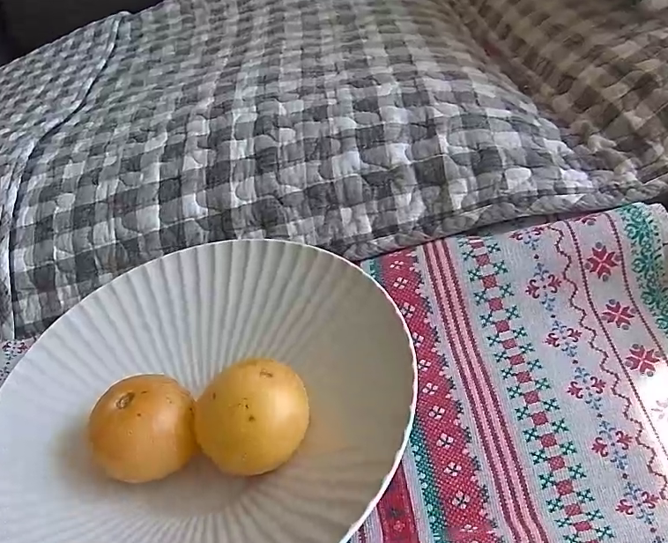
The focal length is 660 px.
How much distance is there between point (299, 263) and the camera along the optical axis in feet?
1.057

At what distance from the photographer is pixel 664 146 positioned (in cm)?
32.0

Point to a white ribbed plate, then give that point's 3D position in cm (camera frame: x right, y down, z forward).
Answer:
(89, 514), at (-10.9, 10.6, 26.4)

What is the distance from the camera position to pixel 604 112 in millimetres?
362

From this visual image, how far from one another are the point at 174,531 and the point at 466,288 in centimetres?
17.3

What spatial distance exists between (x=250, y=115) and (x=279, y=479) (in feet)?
0.792

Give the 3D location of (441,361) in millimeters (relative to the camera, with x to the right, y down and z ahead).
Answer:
(50, 41, 299)

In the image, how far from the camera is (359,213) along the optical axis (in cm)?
35.3

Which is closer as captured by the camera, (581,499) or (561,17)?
(581,499)

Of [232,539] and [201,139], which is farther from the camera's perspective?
[201,139]

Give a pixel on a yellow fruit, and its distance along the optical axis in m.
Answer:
(251, 418), 0.247 m

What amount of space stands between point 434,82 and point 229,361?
0.218 meters

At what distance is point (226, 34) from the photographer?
1.964 feet

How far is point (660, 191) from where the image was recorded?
308 mm

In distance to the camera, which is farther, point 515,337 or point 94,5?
point 94,5

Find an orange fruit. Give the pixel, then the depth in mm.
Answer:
[142, 427], 261 mm

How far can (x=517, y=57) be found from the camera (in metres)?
0.489

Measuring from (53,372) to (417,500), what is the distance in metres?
0.196

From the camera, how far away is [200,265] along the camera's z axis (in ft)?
1.123

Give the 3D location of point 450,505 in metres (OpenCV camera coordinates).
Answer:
(0.047, 0.090, 0.243)
